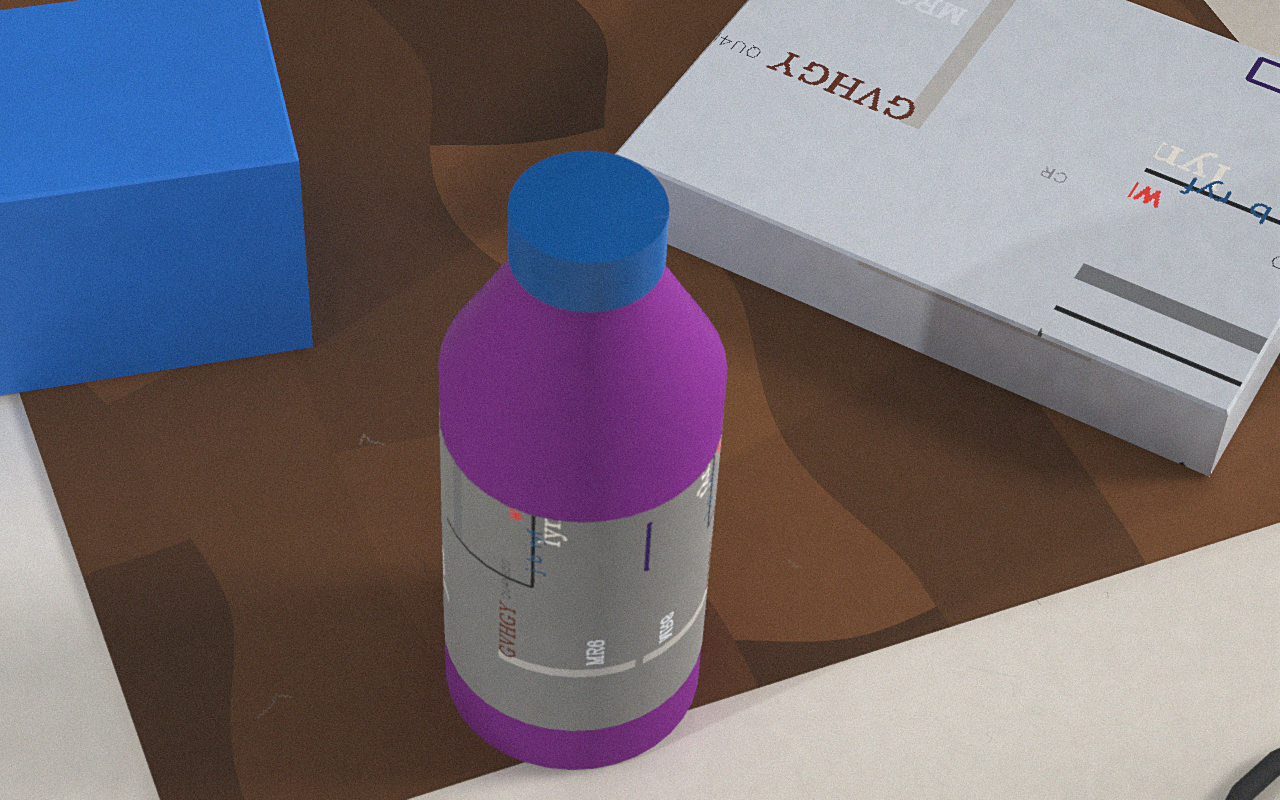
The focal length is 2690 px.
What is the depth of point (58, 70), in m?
0.637
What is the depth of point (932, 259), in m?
0.664
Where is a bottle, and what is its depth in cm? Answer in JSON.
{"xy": [579, 474], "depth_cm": 51.4}
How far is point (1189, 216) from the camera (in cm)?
67.8
